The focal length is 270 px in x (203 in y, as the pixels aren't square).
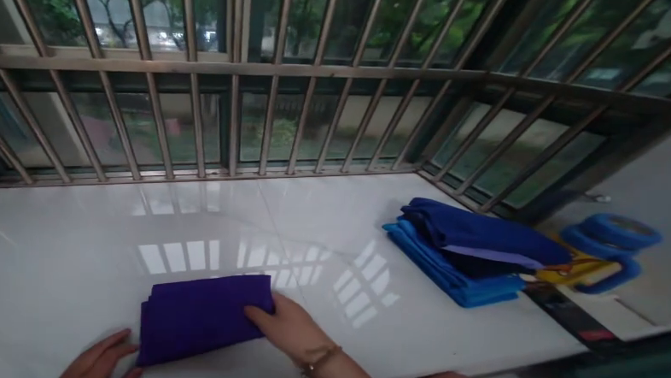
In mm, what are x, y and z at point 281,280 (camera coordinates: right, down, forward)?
(-245, 549, 1190)

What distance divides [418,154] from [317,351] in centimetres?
100.8

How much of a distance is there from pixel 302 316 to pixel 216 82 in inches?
26.38

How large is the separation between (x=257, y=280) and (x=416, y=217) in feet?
1.403

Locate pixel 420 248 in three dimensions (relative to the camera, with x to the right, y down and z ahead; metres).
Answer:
(0.174, 0.174, 0.677)

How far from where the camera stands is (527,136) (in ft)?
2.869

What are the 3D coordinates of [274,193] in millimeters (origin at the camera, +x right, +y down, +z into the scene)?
(-225, 22, 968)

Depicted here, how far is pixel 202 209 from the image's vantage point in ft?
3.089

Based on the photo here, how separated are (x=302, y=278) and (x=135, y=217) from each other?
0.826 m

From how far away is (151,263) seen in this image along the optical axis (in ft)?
3.433

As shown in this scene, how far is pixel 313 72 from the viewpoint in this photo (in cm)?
66.6

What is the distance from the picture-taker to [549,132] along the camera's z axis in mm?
845

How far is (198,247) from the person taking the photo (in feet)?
3.677

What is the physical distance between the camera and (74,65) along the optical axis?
1.341 feet

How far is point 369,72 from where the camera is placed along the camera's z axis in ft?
2.398

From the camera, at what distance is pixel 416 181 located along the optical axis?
1.126 meters

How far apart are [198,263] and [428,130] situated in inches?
50.10
